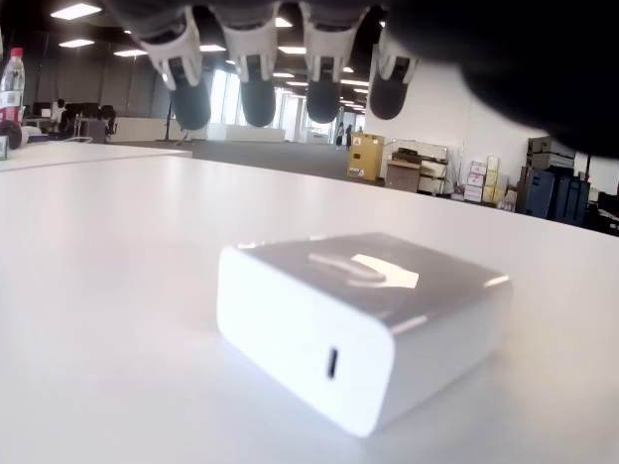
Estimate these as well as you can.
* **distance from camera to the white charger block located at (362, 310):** 7.7 cm.
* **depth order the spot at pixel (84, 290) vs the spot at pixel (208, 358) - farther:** The spot at pixel (84, 290).
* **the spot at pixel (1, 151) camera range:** 41.1 cm.
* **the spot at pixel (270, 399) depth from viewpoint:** 8.8 cm.
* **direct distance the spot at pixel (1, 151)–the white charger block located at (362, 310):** 55.2 cm.
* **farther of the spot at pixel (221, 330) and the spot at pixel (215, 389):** The spot at pixel (221, 330).
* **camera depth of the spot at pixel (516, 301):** 17.0 cm.
